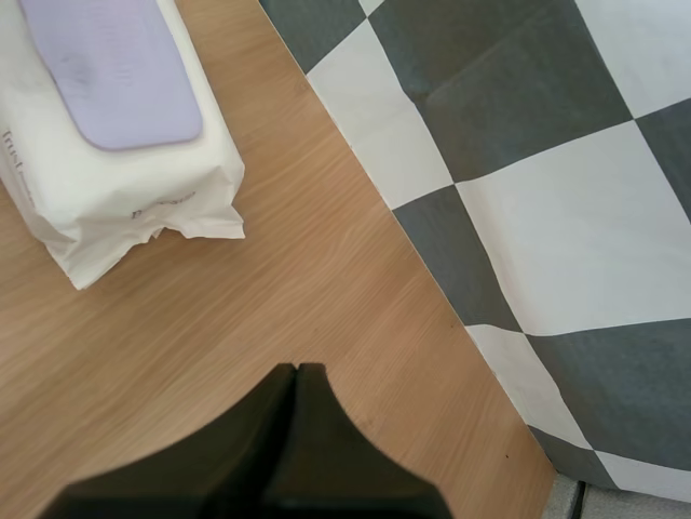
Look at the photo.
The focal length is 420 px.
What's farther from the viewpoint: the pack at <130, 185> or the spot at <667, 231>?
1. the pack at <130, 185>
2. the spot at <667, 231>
2.
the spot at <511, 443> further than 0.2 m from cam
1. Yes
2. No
1.
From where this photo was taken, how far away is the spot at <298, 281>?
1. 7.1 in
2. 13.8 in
2.
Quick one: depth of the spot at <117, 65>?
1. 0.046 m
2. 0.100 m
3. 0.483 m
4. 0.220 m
4.
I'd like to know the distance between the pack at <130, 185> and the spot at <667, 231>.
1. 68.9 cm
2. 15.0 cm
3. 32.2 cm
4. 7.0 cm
3.
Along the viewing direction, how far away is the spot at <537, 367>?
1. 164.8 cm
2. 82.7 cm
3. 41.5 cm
3.
